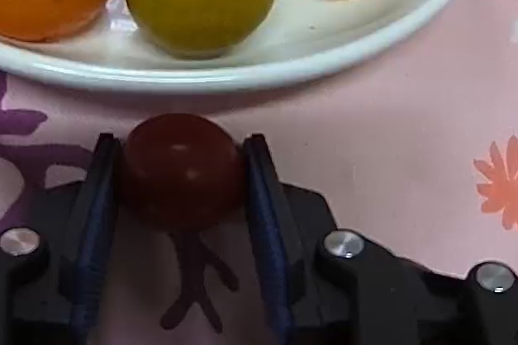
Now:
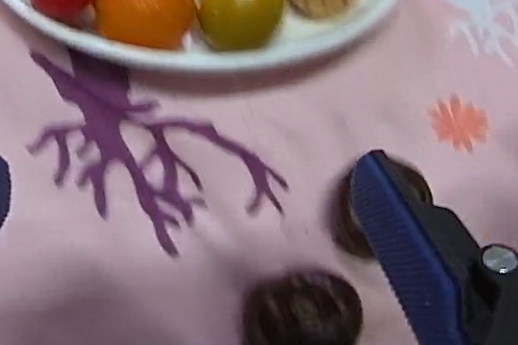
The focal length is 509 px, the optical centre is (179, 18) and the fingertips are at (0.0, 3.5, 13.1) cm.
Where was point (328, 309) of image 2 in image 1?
out of view
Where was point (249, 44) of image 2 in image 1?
[207, 42]
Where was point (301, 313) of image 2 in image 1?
out of view
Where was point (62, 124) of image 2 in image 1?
out of view
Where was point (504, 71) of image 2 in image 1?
out of view
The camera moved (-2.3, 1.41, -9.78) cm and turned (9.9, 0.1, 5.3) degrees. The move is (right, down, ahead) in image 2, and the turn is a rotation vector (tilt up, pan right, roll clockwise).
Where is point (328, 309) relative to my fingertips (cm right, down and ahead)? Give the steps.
In image 1: out of view, so can't triangulate
Estimated depth ~ 14.6 cm
Right of the camera ~ 5.0 cm
Down from the camera ~ 9.9 cm
From the fingertips = (right, down, depth) - fingertips = (5.0, 9.9, 14.6) - (0.0, 3.5, 13.1) = (5.0, 6.4, 1.5) cm
Would closing now pinch that exact spot? no
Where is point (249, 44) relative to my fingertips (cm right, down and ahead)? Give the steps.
In image 1: (207, 42)
Lens distortion: small
With the camera's turn undone = (207, 42) rotated by (-9.9, -0.1, -5.3) degrees = (213, 129)
Disparity in y = 129 - 44 = 85 px
Pixels from centre = 129 - 18 = 111 px
Depth = (focal length * move down - pixels from centre * move ahead) / disparity = (509 * 1.41 - 111 * (-9.78)) / 85 = (717.69 - (-1085.58)) / 85 = 1803.27 / 85 = 21.2 cm
Right of the camera = (x - centre x) * depth / focal length = (249 - 179) * 21.2 / 509 = 2.9 cm
Down from the camera = (y - centre y) * depth / focal length = (44 - 18) * 21.2 / 509 = 1.1 cm
From the fingertips = (right, down, depth) - fingertips = (2.9, 1.1, 21.2) - (0.0, 3.5, 13.1) = (2.9, -2.4, 8.1) cm
Would closing now pinch that exact spot? no
